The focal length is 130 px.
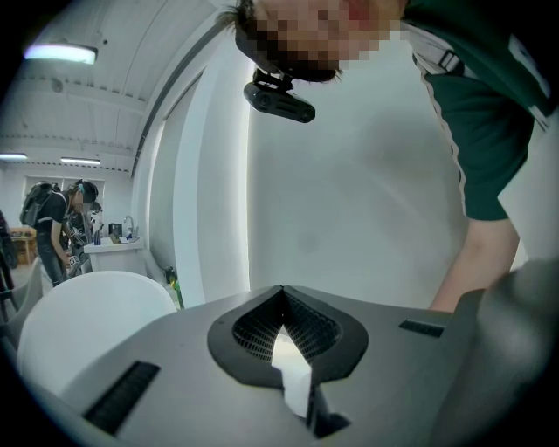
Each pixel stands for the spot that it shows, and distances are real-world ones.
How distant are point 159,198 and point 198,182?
1.043 meters

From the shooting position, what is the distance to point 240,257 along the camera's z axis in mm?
425

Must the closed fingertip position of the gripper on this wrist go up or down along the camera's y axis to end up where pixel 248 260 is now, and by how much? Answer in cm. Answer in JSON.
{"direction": "down", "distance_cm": 7.7}

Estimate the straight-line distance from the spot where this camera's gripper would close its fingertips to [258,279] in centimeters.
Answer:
35.7

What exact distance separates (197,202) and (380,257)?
472mm

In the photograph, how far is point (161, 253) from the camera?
2.934ft

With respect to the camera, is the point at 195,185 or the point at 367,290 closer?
the point at 367,290

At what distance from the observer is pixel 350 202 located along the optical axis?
10.98 inches

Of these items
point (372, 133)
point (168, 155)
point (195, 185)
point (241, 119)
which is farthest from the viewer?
point (168, 155)

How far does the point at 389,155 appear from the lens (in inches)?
8.84

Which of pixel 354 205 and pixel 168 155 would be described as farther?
pixel 168 155

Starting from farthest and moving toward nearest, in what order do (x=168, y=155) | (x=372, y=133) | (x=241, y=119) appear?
(x=168, y=155) > (x=241, y=119) > (x=372, y=133)

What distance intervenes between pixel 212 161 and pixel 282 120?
0.258m

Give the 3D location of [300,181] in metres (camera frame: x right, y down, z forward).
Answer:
(0.057, -0.114, 0.339)

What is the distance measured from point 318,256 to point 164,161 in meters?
1.481

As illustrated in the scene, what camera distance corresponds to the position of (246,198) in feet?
1.447

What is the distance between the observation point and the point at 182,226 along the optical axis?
0.352 meters

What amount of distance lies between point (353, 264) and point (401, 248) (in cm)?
11.7

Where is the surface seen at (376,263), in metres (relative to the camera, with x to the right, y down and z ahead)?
(0.223, 0.091, 0.256)

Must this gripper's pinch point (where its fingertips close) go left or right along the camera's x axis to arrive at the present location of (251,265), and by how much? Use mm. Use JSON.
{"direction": "left", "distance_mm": 105}

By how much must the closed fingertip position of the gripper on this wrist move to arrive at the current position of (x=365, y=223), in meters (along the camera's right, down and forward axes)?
(0.184, -0.053, 0.155)

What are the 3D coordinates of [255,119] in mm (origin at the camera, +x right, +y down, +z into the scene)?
(-93, -402, 423)

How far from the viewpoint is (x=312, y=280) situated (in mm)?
331

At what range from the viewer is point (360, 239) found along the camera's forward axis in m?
0.273

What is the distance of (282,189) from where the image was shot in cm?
36.8

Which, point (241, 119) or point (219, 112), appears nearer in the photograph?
point (219, 112)

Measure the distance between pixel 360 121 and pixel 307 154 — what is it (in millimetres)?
163
